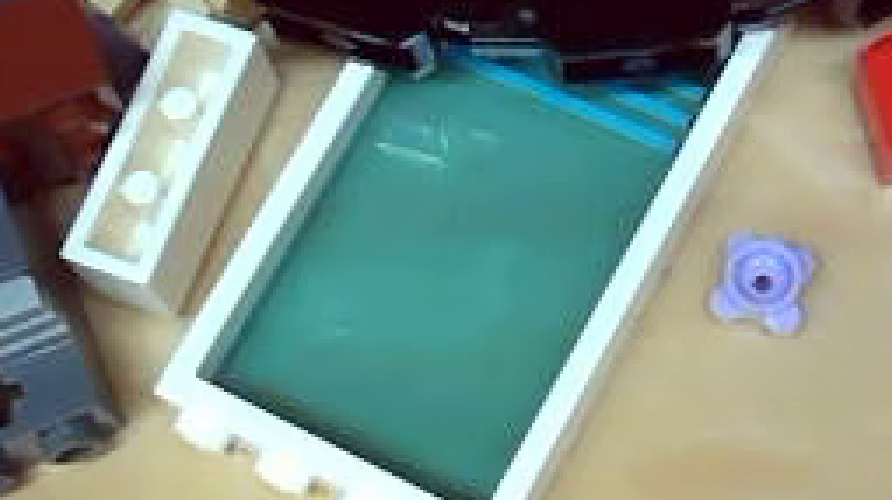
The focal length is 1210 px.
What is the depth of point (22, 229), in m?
0.15
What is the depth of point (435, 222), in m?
0.17
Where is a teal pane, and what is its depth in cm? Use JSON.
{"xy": [435, 288], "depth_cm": 16.4}
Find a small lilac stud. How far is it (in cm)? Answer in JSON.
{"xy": [767, 270], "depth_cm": 16.2}
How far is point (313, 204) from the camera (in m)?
0.17
